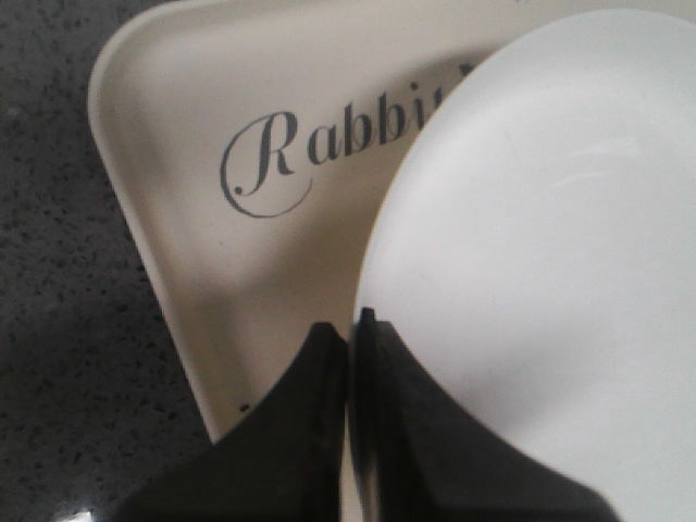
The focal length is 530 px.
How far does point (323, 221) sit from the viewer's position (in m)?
0.171

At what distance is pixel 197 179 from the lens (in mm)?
165

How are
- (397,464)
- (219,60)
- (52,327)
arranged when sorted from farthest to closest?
(219,60), (52,327), (397,464)

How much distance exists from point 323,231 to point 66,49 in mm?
95

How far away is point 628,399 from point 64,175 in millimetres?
192

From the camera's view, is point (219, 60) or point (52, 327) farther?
point (219, 60)

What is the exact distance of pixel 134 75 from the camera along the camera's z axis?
0.534 feet

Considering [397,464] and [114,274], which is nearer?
[397,464]

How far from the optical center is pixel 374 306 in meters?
0.147

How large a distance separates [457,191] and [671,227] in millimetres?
82

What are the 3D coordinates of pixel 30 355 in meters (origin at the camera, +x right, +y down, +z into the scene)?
(-0.086, 0.032, 0.146)

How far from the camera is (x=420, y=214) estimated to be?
0.156 m

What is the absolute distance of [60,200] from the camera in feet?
0.507

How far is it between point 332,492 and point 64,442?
0.097 metres

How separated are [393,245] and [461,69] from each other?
0.080 m

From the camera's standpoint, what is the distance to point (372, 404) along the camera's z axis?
10.0 centimetres

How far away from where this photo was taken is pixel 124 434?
0.149m

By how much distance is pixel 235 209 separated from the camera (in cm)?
16.6

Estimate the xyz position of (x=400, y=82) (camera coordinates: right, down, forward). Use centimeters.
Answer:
(1.8, -5.4, 18.6)

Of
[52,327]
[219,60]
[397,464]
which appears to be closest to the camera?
[397,464]

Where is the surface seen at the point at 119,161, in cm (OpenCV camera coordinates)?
(-6.5, -2.1, 15.2)

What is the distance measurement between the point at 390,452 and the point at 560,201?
0.117 m

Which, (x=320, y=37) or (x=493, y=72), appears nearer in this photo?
(x=493, y=72)
